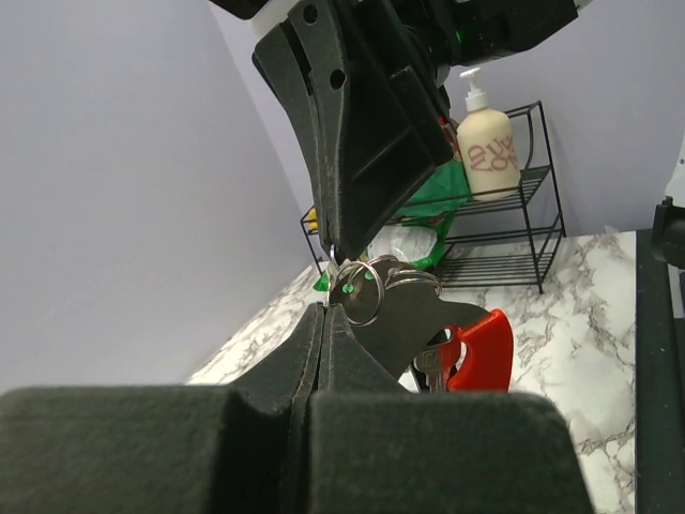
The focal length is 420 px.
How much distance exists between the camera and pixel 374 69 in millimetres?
197

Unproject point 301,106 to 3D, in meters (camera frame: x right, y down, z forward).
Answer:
(-0.021, -0.074, 0.200)

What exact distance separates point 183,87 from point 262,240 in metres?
0.360

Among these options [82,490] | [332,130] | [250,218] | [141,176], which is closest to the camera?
[82,490]

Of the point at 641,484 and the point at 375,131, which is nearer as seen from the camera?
the point at 375,131

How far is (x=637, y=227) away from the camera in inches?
28.39

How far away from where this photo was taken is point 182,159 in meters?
0.826

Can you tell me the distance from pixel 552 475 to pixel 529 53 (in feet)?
2.549

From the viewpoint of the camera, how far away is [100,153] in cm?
70.2

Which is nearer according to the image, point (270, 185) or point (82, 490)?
point (82, 490)

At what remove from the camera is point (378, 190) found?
0.191 meters

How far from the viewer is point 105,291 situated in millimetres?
696

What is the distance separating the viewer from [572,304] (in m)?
0.574

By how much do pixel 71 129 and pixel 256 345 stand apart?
48.6 cm

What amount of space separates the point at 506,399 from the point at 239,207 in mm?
944

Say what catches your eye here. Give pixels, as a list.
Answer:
- keyring (364, 291)

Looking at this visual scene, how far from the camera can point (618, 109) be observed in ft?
2.131

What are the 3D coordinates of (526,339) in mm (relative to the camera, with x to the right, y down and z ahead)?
(237, 102, 548)
